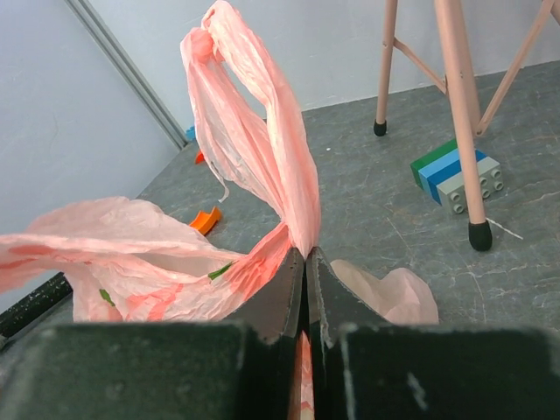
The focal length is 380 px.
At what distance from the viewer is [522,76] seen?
0.504 metres

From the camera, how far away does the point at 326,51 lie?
66.2cm

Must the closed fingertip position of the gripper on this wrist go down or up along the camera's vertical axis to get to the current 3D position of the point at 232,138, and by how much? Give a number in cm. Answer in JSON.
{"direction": "up", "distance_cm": 4.7}

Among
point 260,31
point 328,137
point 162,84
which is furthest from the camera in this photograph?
point 162,84

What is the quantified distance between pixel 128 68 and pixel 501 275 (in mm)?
896

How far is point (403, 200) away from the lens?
17.22 inches

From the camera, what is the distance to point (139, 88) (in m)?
0.935

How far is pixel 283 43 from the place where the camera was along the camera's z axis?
69.1cm

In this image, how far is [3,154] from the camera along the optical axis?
0.743 m

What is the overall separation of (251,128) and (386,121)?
481 millimetres

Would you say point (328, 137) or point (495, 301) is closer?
point (495, 301)

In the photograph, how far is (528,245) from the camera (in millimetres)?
319

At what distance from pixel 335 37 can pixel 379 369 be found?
2.240ft

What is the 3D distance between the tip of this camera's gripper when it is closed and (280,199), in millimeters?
24

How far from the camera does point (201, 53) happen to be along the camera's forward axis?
0.161m

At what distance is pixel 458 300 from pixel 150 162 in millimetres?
841

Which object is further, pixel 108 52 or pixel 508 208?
pixel 108 52

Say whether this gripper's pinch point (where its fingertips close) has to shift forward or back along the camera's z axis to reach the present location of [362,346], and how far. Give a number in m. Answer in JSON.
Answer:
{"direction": "back", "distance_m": 0.117}

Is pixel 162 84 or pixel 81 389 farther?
pixel 162 84

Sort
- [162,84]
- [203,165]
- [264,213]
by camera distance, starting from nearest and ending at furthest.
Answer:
[264,213], [203,165], [162,84]

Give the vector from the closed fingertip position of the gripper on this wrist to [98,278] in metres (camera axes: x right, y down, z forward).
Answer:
(-0.110, 0.020, 0.067)

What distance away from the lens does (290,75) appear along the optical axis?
73.3 cm

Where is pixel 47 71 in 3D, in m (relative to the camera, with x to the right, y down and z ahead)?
(-0.468, -0.281, 0.800)

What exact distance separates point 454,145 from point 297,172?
337 mm

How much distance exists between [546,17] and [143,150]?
85.5 cm

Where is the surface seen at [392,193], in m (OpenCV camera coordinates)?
(0.140, -0.020, 0.458)

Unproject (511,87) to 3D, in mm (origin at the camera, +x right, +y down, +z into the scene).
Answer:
(321, -169, 497)
